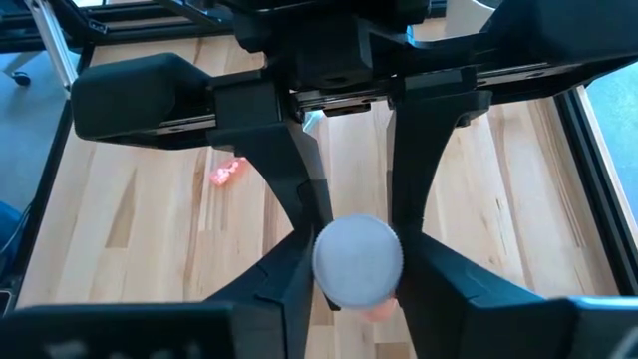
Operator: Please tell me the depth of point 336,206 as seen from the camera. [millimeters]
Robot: Point 336,206 appears at a camera distance of 426 mm.
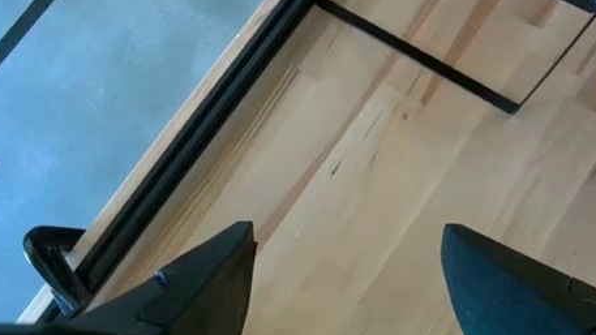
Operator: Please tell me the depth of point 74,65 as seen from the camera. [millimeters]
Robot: Point 74,65 appears at a camera distance of 1459 mm.
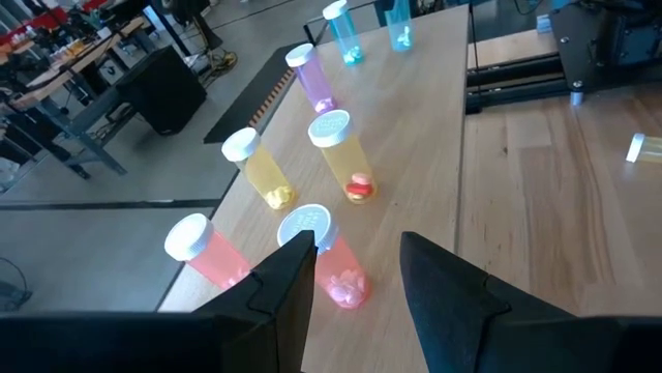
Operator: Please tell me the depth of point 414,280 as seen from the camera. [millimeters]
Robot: Point 414,280 appears at a camera distance of 93 mm.
